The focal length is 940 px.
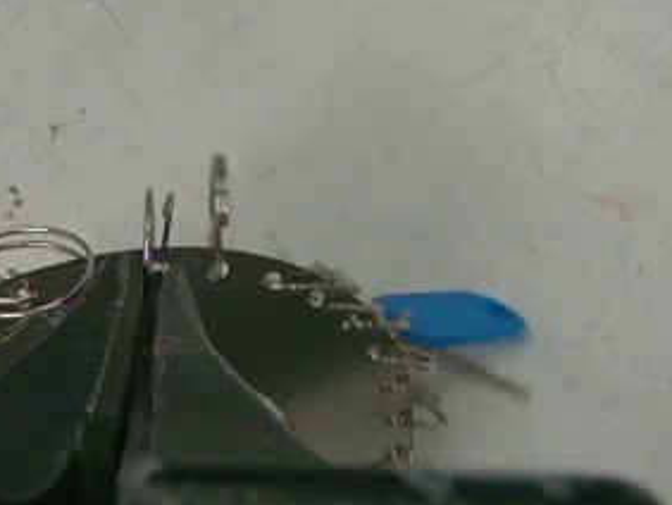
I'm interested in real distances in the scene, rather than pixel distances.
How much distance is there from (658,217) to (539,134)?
0.04 m

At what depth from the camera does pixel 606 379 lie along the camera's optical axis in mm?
259

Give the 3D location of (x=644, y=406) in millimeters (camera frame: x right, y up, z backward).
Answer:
(77, -38, -257)

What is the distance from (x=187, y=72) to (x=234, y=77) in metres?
0.02

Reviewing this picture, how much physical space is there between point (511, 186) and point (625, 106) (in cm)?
4.1

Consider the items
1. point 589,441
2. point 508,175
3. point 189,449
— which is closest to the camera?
point 189,449

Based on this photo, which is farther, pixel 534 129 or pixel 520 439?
pixel 534 129

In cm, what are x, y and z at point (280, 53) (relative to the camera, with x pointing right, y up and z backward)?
(-1.8, 6.3, -29.4)

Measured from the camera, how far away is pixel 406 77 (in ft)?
0.95

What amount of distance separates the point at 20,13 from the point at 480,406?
19.4 cm

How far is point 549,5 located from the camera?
294 millimetres

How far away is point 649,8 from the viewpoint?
292mm

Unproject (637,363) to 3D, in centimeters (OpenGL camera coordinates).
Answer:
(7.6, -2.8, -26.0)

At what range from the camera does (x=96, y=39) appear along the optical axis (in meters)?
0.30

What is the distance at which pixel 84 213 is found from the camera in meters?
0.28

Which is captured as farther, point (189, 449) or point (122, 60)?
point (122, 60)

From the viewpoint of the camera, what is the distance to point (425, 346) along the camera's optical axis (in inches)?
10.16

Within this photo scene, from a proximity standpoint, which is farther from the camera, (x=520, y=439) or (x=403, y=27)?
(x=403, y=27)

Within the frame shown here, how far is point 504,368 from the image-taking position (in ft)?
0.86

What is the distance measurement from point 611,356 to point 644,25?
100 millimetres

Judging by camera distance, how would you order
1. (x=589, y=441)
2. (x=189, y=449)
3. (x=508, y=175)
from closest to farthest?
(x=189, y=449), (x=589, y=441), (x=508, y=175)

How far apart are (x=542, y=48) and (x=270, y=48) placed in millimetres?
82

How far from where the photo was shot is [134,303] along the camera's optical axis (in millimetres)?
119
